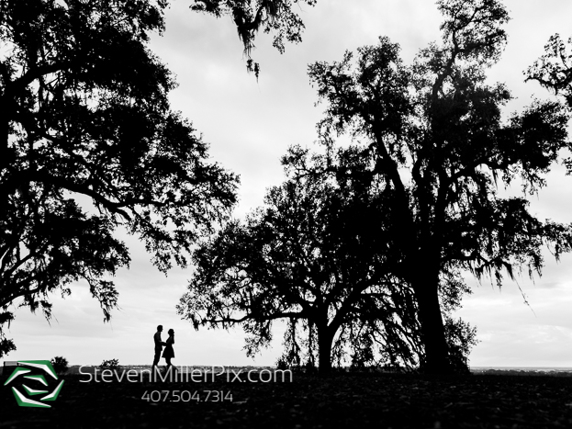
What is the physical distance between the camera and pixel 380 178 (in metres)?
18.5

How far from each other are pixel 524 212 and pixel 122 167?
14.7 meters

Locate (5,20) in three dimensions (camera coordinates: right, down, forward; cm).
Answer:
(-821, -568, 1247)

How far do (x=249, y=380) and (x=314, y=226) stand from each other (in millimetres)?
9474

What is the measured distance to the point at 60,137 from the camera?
1312cm

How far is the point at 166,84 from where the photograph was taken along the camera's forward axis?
14928 mm

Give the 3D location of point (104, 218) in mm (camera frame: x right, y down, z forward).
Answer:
(-6463, 132, 15080)

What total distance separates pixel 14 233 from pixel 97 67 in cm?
808

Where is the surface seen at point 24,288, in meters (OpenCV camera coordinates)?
(-11.79, 3.35, 19.15)

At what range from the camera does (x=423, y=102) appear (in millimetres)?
17743

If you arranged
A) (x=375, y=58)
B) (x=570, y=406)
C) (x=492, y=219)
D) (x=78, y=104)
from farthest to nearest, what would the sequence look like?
1. (x=375, y=58)
2. (x=492, y=219)
3. (x=78, y=104)
4. (x=570, y=406)

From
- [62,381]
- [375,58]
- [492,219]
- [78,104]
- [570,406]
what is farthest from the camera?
[375,58]

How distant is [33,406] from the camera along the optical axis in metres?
8.26

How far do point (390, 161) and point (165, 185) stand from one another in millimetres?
9500

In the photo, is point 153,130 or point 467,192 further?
point 467,192

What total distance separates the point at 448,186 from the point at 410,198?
5.55ft

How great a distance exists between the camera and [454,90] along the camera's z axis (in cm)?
1816

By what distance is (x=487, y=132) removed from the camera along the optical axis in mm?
15985

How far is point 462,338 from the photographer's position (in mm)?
21095

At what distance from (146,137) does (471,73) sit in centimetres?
1398

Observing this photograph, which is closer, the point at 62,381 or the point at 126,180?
the point at 62,381

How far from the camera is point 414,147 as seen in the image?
57.5ft

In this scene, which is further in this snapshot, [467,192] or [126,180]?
[467,192]
